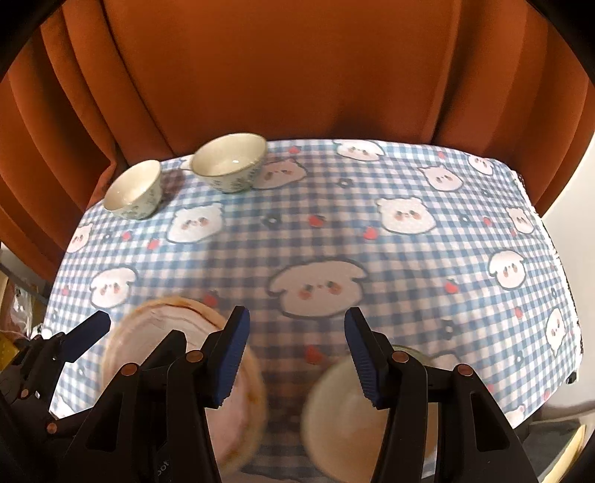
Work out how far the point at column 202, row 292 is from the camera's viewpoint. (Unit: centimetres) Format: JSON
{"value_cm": 27.0}
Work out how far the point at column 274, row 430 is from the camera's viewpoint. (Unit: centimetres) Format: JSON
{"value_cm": 18.4}
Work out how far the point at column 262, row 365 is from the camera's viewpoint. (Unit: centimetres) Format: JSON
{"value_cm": 22.3}
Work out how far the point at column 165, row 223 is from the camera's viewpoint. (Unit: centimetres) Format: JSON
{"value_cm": 33.7}
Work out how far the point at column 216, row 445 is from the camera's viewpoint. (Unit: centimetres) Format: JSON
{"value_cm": 14.0}
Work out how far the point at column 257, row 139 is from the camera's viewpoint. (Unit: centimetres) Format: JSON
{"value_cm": 33.5}
